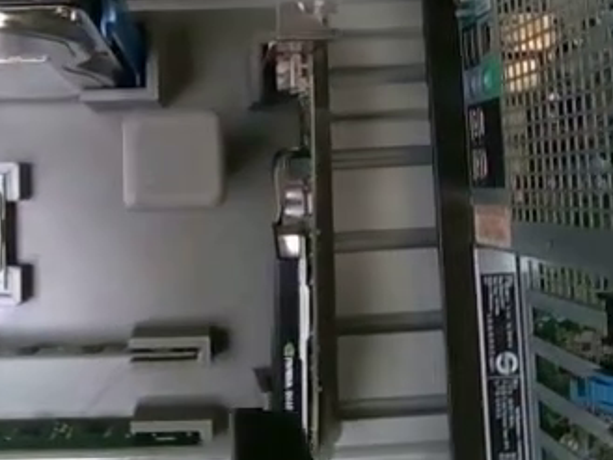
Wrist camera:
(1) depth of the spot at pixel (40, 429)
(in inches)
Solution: 12.9 inches.
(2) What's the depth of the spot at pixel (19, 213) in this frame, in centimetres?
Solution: 32.8 centimetres.
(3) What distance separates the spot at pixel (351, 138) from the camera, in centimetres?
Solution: 35.8 centimetres.
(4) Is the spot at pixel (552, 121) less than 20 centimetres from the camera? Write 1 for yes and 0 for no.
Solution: 0
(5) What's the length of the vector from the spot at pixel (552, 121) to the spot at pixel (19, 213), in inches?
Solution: 9.0 inches.
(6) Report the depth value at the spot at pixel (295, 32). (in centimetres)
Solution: 22.4 centimetres.
